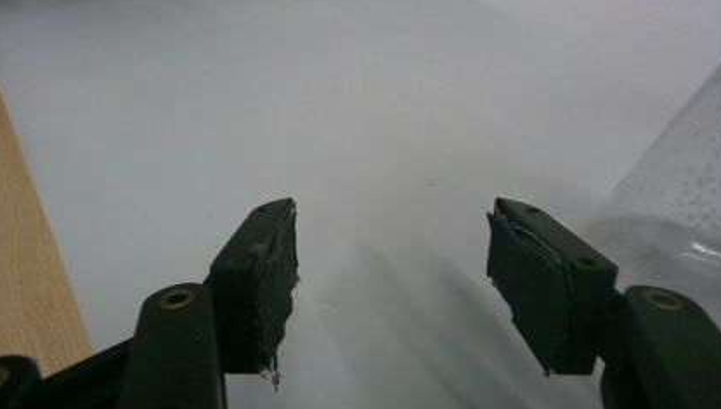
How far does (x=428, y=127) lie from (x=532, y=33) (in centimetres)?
9.6

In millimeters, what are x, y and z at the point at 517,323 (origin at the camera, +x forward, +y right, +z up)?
(83, 35, -26)

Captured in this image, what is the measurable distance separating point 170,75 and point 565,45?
205 mm

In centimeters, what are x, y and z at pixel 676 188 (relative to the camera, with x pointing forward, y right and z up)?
(14.1, 11.9, 0.6)

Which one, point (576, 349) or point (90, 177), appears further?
point (90, 177)

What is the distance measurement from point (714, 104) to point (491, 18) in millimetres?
114

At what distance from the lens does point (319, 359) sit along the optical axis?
109 mm

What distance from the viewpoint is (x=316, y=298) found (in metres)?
0.119

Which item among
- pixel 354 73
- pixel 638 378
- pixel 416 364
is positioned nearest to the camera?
pixel 638 378

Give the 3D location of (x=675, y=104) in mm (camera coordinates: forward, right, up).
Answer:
(167, 141, 45)

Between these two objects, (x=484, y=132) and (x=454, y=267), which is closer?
(x=454, y=267)

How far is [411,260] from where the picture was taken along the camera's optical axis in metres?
0.126

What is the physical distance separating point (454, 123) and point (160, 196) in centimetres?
12.4

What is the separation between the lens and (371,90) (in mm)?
178

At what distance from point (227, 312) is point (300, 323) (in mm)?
50

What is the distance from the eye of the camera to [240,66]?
0.630ft

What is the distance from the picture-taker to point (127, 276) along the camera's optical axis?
4.95 inches

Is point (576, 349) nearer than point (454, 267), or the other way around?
point (576, 349)

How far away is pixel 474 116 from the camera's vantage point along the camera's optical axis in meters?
0.166

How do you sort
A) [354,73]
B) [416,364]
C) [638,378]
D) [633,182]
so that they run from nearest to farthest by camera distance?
[638,378]
[416,364]
[633,182]
[354,73]

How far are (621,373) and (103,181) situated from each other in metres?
0.175

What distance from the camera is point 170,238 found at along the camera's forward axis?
0.440 feet

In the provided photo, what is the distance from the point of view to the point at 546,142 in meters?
0.156
